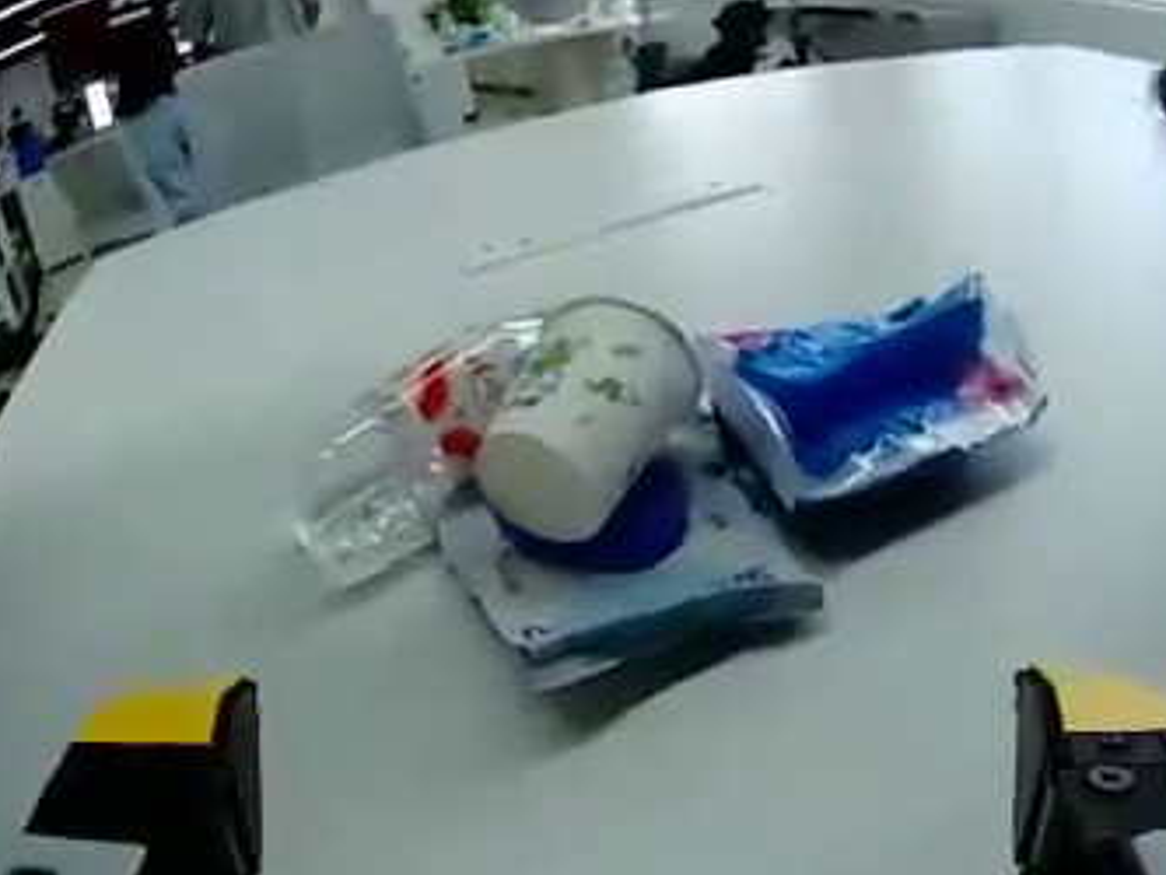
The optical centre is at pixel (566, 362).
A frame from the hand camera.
Q1. Taking the camera as the origin, where is the paper cup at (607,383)? Express it as x, y, z in m along x right, y down, z forward.
A1. -0.002, 0.005, 0.268

Q2. Estimate the camera-relative 3D coordinates of the blue plastic-wrapped pack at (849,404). Units: m. Axes: x right, y down, z forward.
A2. 0.095, 0.013, 0.287

